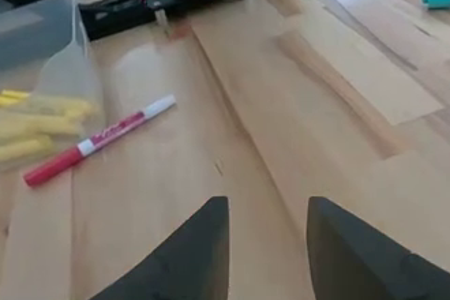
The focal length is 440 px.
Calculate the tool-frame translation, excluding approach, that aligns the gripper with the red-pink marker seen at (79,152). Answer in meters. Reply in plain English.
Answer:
The gripper should go 0.131 m left and 0.077 m down.
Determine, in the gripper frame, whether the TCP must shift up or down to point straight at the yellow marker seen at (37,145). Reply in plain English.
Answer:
In the gripper's own frame, the vertical direction toward the yellow marker seen at (37,145) is down.
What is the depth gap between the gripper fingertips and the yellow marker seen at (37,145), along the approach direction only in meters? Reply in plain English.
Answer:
Something like 0.246 m.
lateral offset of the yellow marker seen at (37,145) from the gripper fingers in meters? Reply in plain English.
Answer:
0.171 m left, more or less.
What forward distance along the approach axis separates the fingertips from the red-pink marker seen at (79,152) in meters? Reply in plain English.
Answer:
Looks like 0.230 m.
